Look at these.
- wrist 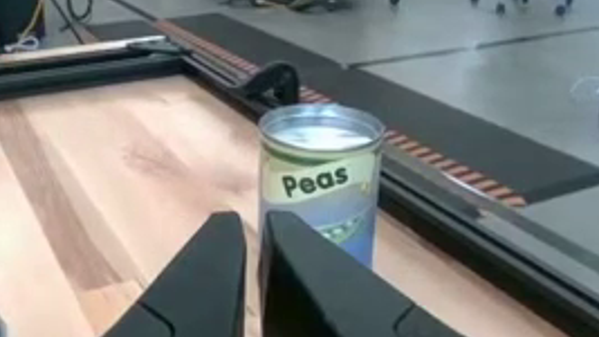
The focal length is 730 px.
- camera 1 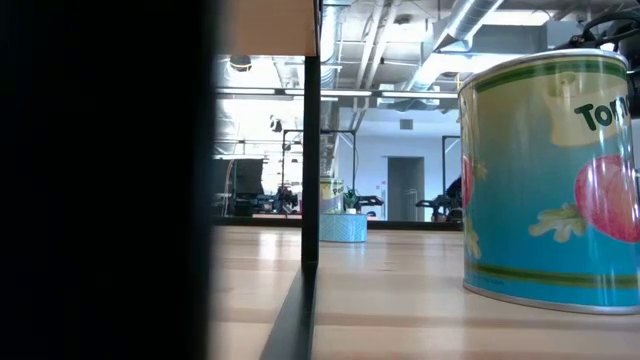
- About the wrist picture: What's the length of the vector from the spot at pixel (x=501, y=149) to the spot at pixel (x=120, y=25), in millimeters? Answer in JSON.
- {"result_mm": 2281}
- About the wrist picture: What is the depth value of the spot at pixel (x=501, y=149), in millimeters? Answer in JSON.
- {"result_mm": 2791}
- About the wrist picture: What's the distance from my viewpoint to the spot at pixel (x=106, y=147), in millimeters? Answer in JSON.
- {"result_mm": 622}
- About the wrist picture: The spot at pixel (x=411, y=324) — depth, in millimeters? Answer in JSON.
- {"result_mm": 73}
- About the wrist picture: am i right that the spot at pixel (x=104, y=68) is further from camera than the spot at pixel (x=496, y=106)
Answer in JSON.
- {"result": false}
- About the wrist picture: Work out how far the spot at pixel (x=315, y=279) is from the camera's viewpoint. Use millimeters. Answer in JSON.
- {"result_mm": 82}
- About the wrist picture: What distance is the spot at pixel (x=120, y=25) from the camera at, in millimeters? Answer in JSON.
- {"result_mm": 4044}
